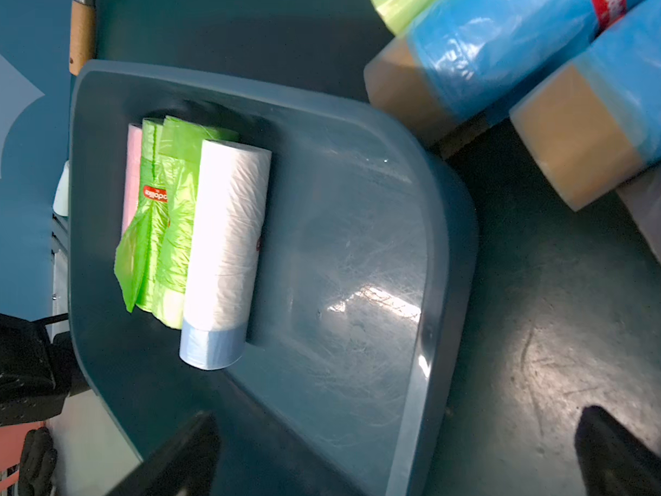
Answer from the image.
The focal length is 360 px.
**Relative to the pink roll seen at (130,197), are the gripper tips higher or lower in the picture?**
lower

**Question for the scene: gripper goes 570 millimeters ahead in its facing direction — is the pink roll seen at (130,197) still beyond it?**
no

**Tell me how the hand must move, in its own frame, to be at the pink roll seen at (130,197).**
226 millimeters to the left, 29 millimeters down, 236 millimeters forward

